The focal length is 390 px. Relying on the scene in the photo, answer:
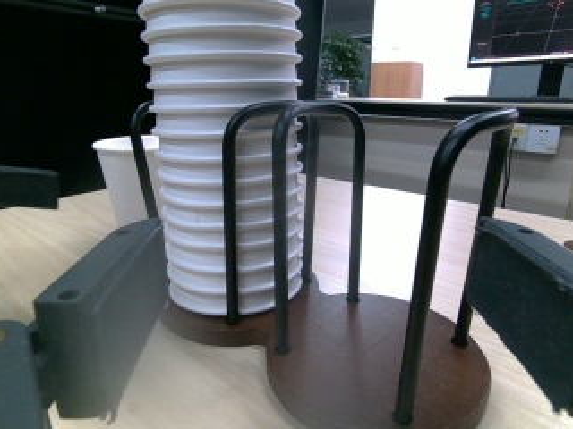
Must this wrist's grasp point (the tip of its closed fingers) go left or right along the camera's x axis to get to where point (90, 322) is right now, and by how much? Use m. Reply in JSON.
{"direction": "left", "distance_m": 0.040}

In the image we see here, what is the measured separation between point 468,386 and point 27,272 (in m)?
0.314

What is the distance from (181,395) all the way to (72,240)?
25.0 cm

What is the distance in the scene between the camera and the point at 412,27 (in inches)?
162.62

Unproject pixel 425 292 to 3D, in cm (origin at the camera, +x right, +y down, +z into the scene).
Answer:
(4.7, 2.6, 13.1)

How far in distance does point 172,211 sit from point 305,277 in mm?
99

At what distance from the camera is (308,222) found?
253mm

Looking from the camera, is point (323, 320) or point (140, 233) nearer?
point (140, 233)

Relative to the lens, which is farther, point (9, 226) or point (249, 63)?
point (9, 226)

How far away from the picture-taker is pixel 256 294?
0.220 metres

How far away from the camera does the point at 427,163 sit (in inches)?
58.96

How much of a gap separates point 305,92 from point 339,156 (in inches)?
18.81

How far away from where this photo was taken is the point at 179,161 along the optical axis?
0.652 ft

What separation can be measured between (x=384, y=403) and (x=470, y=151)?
4.651ft

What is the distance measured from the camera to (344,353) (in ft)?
0.631

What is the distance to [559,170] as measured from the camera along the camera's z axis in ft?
4.187

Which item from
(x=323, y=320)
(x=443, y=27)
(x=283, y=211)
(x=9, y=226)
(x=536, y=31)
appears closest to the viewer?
(x=283, y=211)

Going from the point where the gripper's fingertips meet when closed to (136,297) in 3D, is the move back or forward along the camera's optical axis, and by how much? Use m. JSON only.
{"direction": "back", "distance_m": 0.032}

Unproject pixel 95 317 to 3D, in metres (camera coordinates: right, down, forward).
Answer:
(-0.031, 0.017, 0.063)

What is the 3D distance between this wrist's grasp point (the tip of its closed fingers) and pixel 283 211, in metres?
0.062

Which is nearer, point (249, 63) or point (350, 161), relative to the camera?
point (249, 63)

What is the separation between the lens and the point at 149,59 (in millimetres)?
194

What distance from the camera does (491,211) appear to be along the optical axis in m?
0.173

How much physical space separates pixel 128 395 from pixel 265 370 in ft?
0.216

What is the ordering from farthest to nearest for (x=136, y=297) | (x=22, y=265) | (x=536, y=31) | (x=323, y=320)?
(x=536, y=31) → (x=22, y=265) → (x=323, y=320) → (x=136, y=297)

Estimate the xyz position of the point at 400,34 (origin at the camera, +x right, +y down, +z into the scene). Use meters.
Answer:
(1.240, -1.966, 4.238)

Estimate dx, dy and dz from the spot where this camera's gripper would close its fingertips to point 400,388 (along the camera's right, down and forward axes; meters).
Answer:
(0.035, 0.060, 0.035)
